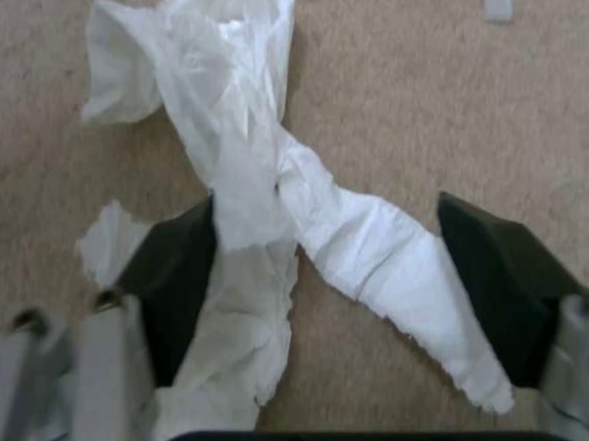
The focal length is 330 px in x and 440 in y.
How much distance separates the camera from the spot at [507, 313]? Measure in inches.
3.6 in

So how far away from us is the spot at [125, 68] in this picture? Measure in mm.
156 mm

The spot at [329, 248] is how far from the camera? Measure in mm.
145 mm

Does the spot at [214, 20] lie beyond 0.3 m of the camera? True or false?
false

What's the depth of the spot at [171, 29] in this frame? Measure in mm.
152 mm

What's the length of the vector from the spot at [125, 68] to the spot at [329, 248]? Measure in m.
0.113 m

